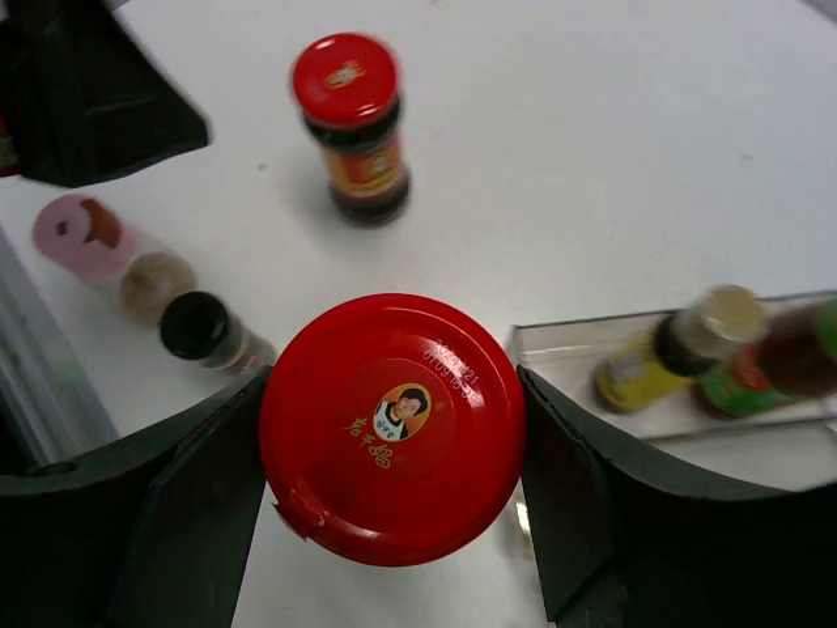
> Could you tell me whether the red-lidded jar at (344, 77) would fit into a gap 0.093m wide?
Yes
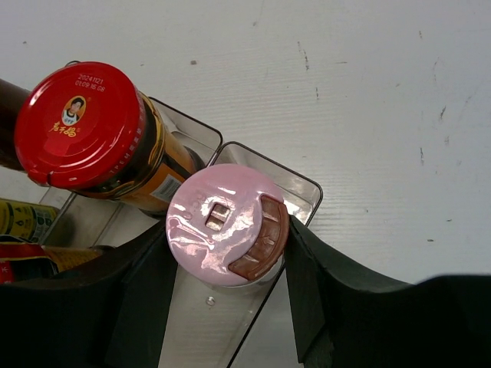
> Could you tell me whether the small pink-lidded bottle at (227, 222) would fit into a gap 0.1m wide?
Yes
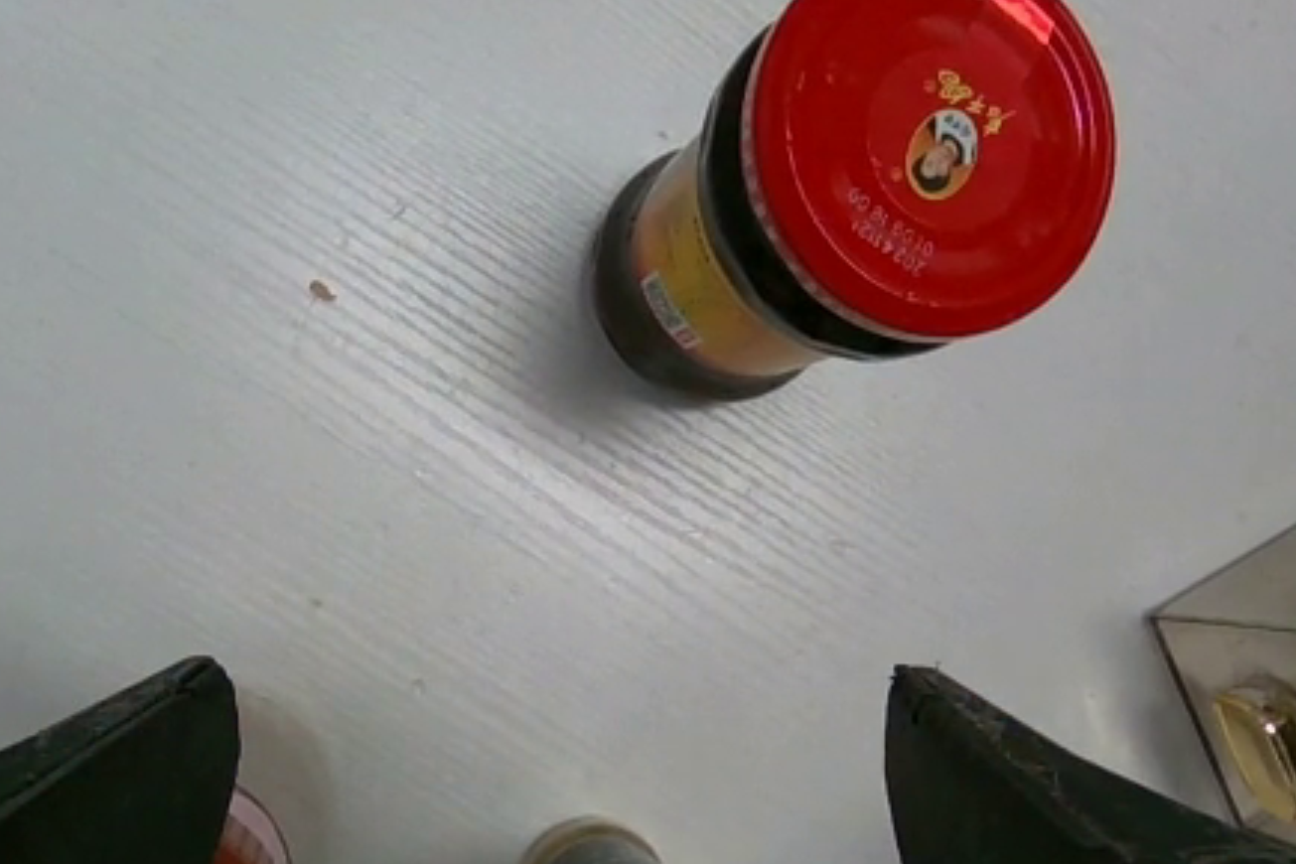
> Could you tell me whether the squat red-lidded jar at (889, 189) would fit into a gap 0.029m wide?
No
